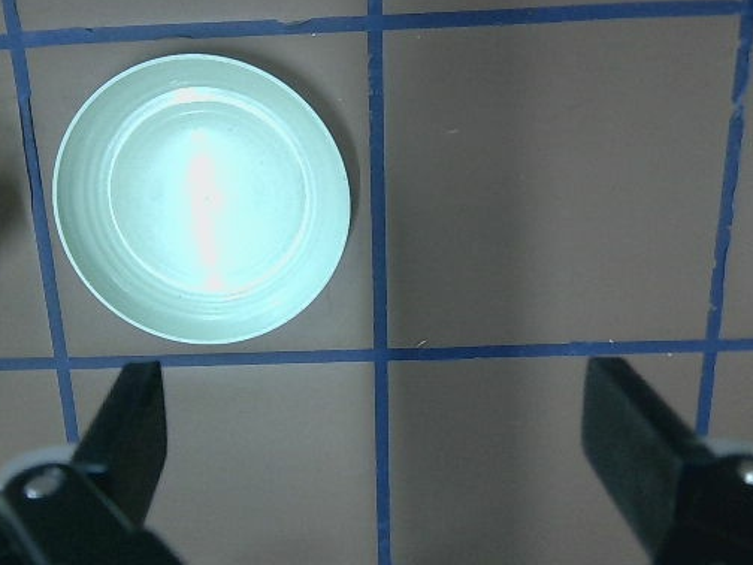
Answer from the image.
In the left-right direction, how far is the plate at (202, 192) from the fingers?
Just about 101 millimetres left.
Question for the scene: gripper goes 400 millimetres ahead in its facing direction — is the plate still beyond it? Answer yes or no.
No
